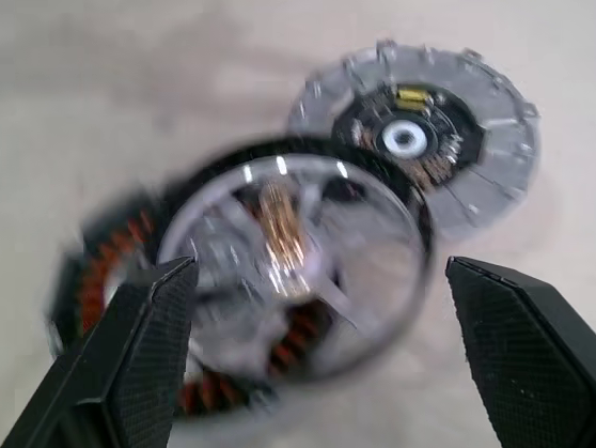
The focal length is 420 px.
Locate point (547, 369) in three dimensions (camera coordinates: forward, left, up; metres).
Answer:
(0.067, -0.039, -0.023)

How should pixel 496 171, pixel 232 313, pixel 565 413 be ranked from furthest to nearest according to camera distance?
1. pixel 496 171
2. pixel 232 313
3. pixel 565 413

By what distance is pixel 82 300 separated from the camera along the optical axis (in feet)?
0.409

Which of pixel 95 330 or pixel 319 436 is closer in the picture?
pixel 95 330

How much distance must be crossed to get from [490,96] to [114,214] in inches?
5.79

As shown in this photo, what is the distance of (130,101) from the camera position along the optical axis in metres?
0.235

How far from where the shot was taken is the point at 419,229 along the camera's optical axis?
0.136 meters

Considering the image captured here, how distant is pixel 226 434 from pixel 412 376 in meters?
0.060

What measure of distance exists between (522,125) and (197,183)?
0.397 ft

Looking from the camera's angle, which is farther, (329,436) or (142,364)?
(329,436)

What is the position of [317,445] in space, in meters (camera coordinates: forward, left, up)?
(0.124, -0.006, -0.066)

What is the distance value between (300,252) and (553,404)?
78mm

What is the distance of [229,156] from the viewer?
0.141 m

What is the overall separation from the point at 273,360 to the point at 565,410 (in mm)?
74

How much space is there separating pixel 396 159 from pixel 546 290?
0.281 feet

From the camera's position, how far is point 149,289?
74 millimetres

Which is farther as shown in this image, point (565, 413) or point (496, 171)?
point (496, 171)

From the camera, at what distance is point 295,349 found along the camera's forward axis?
0.395 ft

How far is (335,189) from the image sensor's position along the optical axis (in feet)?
0.462

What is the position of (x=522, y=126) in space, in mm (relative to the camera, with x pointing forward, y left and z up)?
(160, -83, 36)

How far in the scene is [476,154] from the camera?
15.7cm

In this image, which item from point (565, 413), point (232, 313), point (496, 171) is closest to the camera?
point (565, 413)

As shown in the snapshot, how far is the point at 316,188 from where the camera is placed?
140mm
